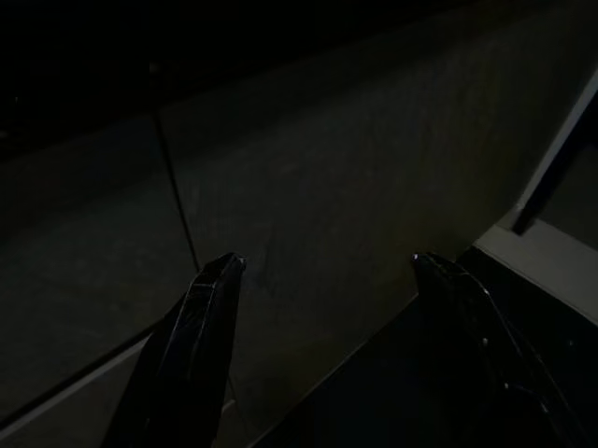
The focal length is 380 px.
**Question:** Does pixel (240, 120) appear deeper in the image than pixel (269, 289)?
(A) No
(B) Yes
**Answer:** A

**Question:** Between pixel (189, 120) and pixel (423, 70), what's closest to the camera?
(A) pixel (423, 70)
(B) pixel (189, 120)
**Answer:** B

**Question:** In this picture, how far from the camera is pixel (476, 233)?
(A) 20.3 centimeters
(B) 102.4 centimeters
(C) 34.8 centimeters
(D) 59.7 centimeters
**Answer:** B

**Question:** How far does pixel (468, 232) sit from pixel (423, 70)?
(A) 20.5 centimeters
(B) 36.6 centimeters
(C) 65.3 centimeters
(D) 11.5 centimeters
**Answer:** C

**Question:** Between pixel (101, 383) and pixel (468, 232), what's closest to the camera?
(A) pixel (468, 232)
(B) pixel (101, 383)
**Answer:** B

